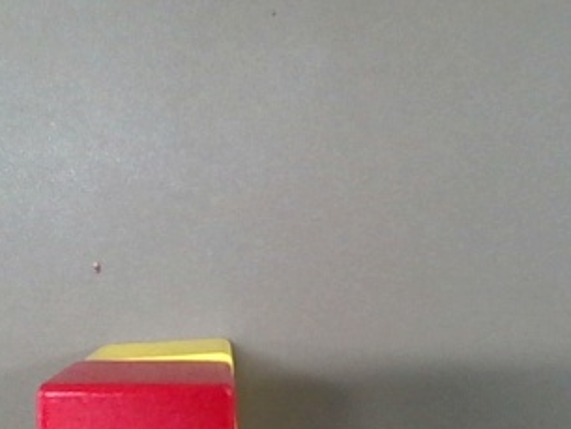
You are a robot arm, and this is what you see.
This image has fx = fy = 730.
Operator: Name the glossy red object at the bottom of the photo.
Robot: a block
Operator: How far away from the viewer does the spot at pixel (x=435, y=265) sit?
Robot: 0.28 m.
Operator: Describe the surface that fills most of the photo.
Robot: a plain grey surface
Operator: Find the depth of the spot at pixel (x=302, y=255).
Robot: 0.28 m.
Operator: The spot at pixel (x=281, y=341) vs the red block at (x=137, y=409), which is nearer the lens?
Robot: The red block at (x=137, y=409).
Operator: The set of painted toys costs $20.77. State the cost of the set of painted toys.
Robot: The set of painted toys costs $20.77.
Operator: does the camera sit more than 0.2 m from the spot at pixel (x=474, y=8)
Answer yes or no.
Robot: Yes.
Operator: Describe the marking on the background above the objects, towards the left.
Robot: a tiny reddish-brown speck
